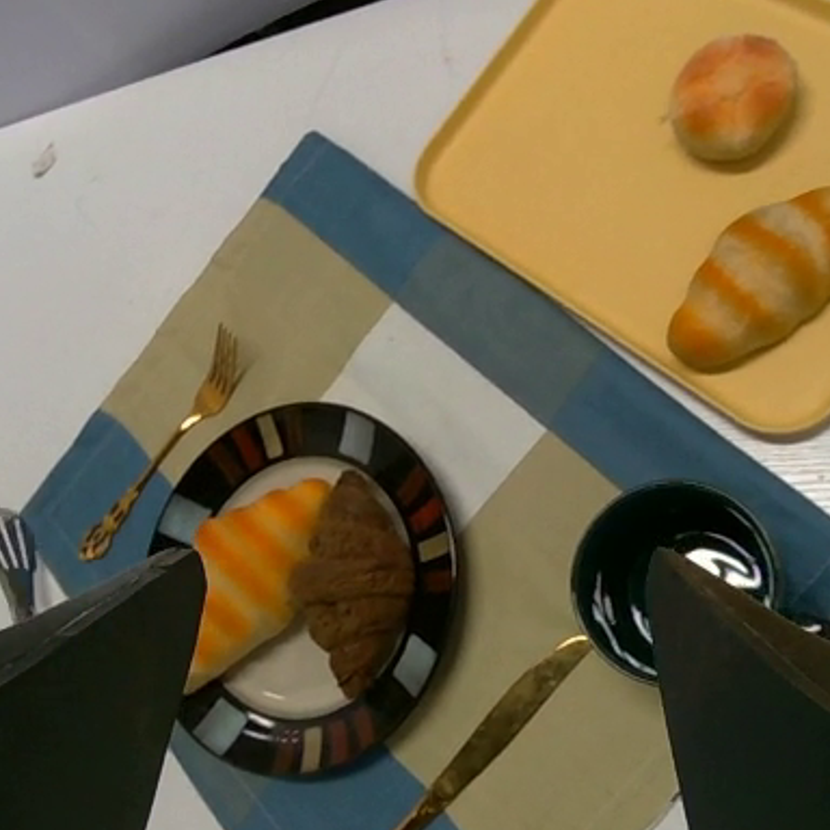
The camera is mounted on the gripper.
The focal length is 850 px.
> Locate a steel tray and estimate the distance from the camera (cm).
not in frame
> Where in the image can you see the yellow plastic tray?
(567, 161)
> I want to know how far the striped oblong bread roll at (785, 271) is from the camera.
41.6cm
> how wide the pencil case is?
not in frame
